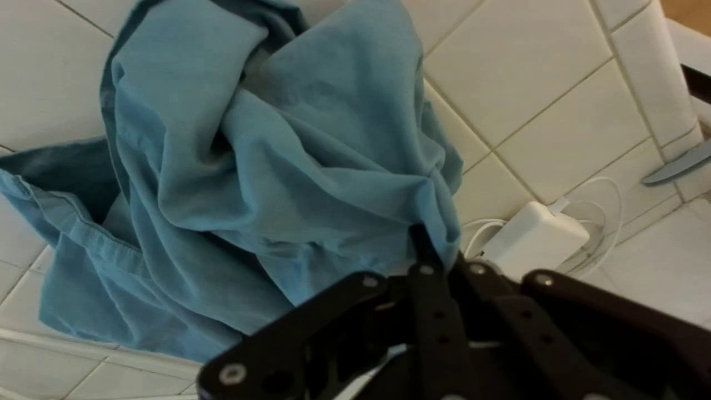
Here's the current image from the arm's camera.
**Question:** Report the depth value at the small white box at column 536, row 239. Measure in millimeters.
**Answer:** 401

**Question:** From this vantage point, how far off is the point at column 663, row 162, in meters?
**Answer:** 0.41

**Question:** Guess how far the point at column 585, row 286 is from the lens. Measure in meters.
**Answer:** 0.12

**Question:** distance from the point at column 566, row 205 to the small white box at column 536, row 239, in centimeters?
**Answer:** 5

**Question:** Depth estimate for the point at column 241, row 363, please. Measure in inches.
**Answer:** 3

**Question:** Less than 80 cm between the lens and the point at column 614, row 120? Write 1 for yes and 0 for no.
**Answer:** 1

